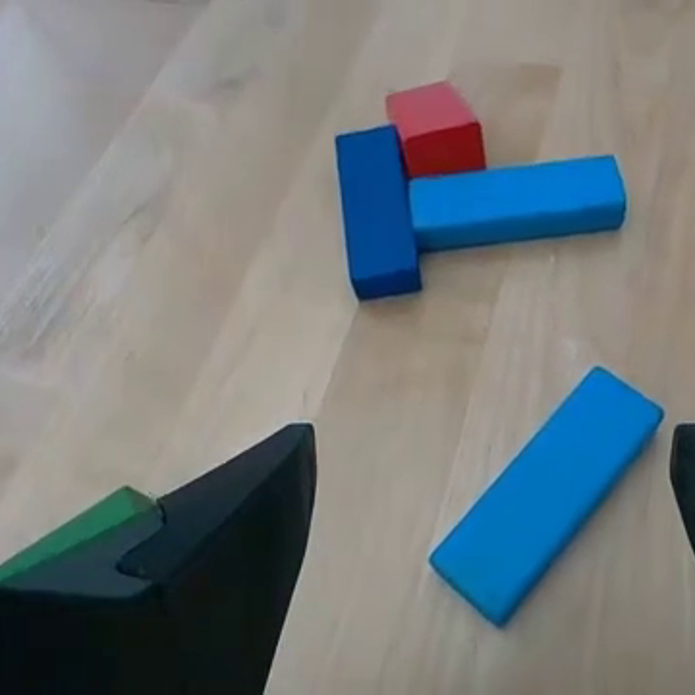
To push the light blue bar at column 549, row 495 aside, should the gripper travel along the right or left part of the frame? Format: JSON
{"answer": "right"}
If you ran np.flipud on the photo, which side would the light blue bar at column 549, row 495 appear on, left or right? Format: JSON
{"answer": "right"}
